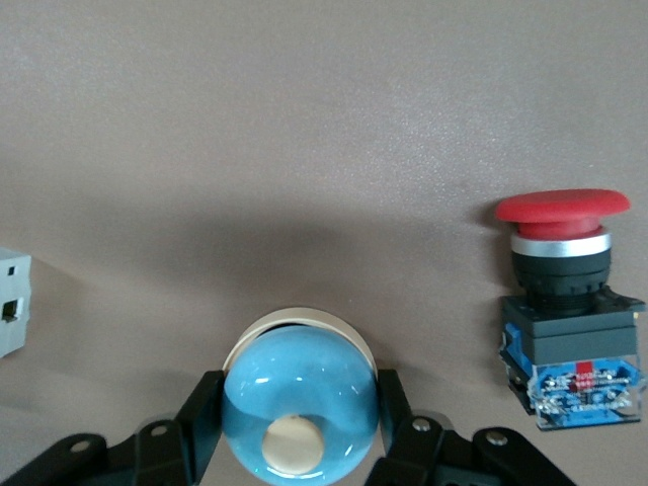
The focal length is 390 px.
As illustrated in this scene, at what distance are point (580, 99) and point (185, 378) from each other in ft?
0.627

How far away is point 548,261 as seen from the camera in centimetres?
12.4

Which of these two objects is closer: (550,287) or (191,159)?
(550,287)

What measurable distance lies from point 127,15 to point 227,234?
0.093 meters

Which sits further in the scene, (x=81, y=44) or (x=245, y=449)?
(x=81, y=44)

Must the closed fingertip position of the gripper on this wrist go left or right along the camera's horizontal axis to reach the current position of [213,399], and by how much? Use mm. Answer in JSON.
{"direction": "left", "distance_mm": 29}

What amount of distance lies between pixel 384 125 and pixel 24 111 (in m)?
0.145

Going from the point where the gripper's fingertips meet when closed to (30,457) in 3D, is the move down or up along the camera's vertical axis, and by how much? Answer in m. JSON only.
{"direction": "down", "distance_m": 0.039}

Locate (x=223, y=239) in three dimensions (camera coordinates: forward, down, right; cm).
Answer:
(15.9, -0.2, -4.2)

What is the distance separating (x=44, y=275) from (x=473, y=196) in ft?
0.596

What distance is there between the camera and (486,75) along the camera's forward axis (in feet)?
0.468

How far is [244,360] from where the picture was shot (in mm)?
134

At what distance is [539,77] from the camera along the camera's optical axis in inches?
5.57

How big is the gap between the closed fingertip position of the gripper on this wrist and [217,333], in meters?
0.042

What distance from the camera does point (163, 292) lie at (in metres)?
0.164

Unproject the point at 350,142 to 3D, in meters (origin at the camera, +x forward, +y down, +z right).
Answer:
(0.150, -0.039, 0.009)

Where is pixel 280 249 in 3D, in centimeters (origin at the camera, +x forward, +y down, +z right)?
(15.8, 0.2, -1.8)

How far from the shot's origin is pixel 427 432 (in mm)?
109

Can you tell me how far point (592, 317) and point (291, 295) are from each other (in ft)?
0.348

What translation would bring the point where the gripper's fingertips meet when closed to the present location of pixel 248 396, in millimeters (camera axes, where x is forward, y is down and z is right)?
(-37, -10, -14)

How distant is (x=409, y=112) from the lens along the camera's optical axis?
0.147 m

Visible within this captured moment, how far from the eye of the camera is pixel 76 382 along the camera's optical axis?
0.568ft

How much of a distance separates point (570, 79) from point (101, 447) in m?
0.191

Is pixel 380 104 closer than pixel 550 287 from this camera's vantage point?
No

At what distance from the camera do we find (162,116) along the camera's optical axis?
154 millimetres
